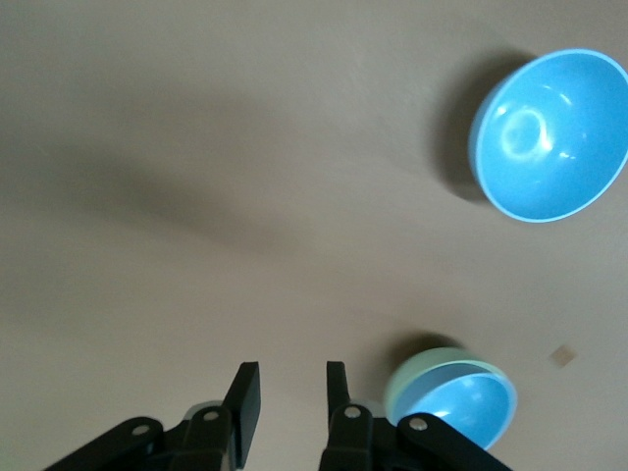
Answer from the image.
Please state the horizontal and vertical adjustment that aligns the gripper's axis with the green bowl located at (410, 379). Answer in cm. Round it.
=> right: 10; down: 10
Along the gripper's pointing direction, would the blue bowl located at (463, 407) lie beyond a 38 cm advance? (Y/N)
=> N.
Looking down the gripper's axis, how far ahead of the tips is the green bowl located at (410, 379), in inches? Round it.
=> 8
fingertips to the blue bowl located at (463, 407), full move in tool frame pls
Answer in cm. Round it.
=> right: 17; down: 14; forward: 24
